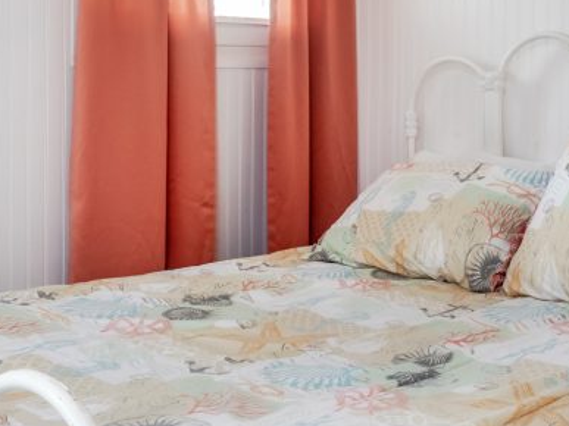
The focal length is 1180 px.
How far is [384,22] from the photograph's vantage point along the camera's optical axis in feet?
11.7

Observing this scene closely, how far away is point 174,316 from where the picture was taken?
238cm

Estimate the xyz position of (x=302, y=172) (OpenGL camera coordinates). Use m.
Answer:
(0.06, 0.12, -3.52)

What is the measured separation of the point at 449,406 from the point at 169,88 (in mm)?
1728

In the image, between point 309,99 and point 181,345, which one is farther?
point 309,99

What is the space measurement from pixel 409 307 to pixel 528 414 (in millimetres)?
778

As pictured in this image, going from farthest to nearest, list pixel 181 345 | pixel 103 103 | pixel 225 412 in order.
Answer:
pixel 103 103 → pixel 181 345 → pixel 225 412

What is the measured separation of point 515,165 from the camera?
2.95m

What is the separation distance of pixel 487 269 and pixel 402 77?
42.2 inches

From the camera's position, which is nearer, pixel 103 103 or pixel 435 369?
pixel 435 369

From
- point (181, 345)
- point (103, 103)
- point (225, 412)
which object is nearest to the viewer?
point (225, 412)

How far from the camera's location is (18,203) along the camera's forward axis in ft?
9.93

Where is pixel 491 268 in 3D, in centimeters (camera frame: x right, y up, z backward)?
(47, -12, -261)

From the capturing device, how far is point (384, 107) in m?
3.60

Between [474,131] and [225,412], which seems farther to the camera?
[474,131]

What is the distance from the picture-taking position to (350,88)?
3.64 meters

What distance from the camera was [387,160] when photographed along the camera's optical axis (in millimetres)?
3608

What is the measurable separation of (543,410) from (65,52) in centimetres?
180

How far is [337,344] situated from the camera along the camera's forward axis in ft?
7.02

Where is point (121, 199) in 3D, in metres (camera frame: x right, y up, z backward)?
(-0.41, 0.03, -3.10)

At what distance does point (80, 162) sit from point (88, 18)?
14.1 inches

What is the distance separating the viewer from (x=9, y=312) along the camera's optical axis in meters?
2.39

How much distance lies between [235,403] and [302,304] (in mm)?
776
